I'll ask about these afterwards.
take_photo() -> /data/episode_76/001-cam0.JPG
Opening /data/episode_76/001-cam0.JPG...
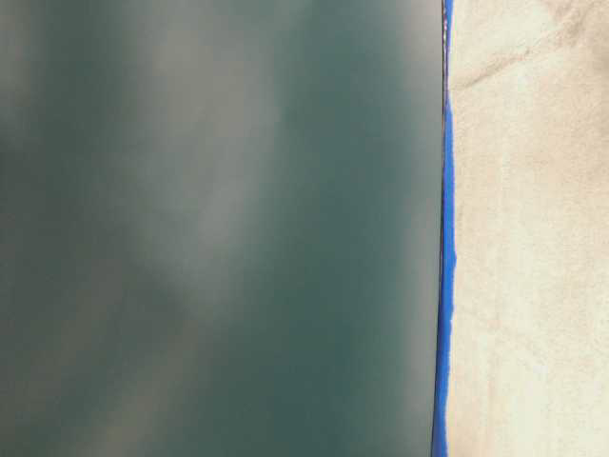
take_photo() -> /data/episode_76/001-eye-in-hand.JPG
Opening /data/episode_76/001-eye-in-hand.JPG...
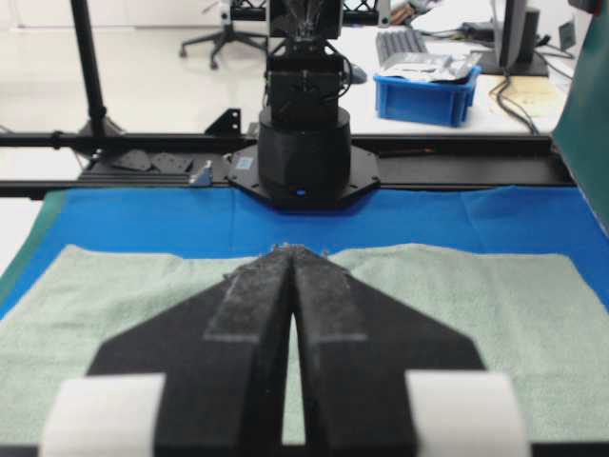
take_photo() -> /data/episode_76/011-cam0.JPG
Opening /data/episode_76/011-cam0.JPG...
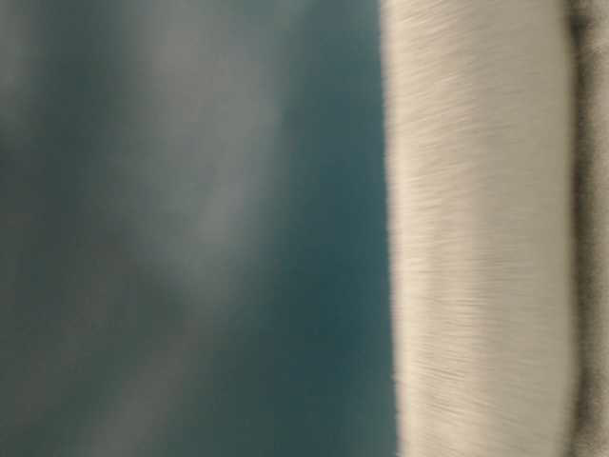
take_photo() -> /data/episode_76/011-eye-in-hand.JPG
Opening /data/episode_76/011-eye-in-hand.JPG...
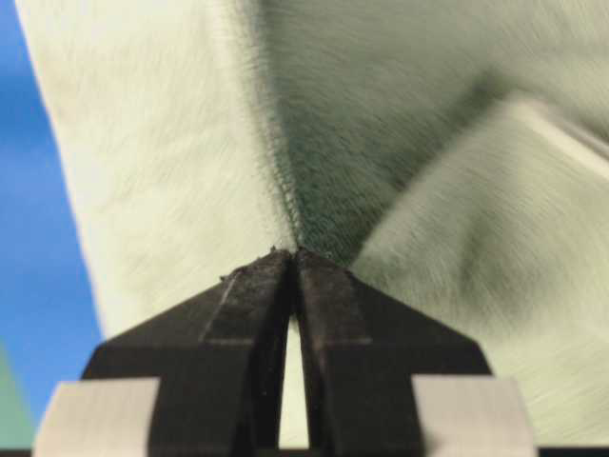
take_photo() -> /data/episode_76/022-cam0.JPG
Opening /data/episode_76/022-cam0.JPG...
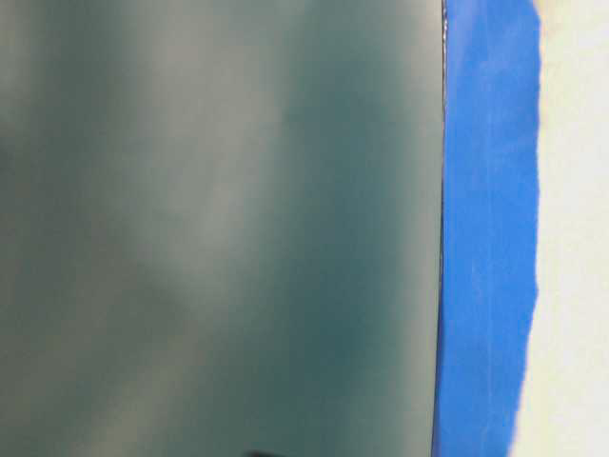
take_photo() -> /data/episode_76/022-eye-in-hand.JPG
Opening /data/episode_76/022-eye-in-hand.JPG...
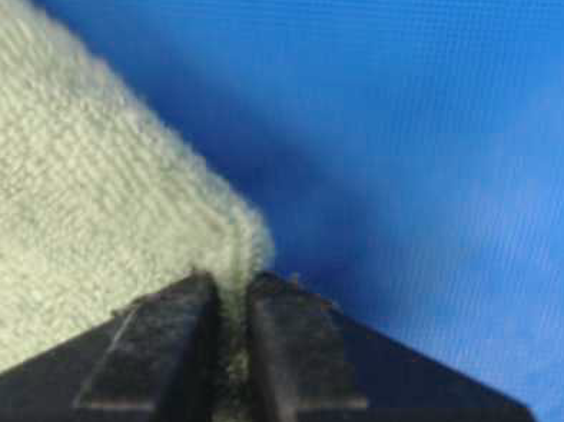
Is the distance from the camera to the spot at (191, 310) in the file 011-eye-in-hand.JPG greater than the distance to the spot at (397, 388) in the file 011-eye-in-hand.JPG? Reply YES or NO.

YES

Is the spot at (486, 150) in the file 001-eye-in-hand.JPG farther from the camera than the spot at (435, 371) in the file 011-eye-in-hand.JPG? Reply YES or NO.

YES

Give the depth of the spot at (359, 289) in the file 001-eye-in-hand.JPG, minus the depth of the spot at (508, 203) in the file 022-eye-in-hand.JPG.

-65 millimeters

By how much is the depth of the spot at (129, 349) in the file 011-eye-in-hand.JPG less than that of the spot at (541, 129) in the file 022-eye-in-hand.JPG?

93 millimeters

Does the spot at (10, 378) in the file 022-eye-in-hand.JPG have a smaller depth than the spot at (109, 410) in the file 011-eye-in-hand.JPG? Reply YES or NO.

NO

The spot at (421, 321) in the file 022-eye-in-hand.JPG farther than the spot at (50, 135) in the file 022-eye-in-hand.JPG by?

25 millimeters

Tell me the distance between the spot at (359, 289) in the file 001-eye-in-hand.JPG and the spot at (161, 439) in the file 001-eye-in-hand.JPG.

50 millimeters

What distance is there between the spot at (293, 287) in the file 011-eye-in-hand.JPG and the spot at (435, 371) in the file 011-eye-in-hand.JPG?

68 millimeters

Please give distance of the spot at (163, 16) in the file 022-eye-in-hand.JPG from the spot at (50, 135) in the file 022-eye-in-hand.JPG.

35 millimeters

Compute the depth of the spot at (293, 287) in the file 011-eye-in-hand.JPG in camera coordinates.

146 millimeters

